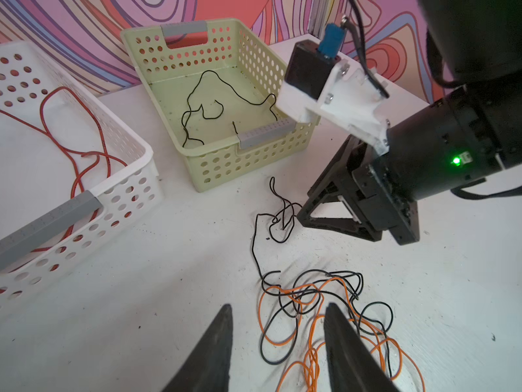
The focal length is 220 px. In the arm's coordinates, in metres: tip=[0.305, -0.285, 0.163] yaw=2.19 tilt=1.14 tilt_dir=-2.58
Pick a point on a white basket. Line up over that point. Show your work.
White basket: pixel (19, 173)
Spot straight below the gripper: (257, 352)
Gap right in the picture ≈ -0.313 m
Gap up in the picture ≈ 0.175 m
Picture right, in the arm's axes = (cos(yaw), sin(yaw)) = (cos(2.19), sin(2.19)) = (-0.580, 0.814)
Picture up, in the arm's axes = (-sin(yaw), cos(yaw)) = (-0.814, -0.580)
Move = gap right × picture right + gap up × picture up = -0.313 × (-0.580, 0.814) + 0.175 × (-0.814, -0.580) = (0.039, -0.356) m
Goal = tip + move = (0.305, -0.285) + (0.039, -0.356) = (0.344, -0.641) m
Distance to move = √(0.039² + (-0.356)²) = 0.358 m
Lined up already (within 0.02 m)? 0.358 ≥ 0.02, so no
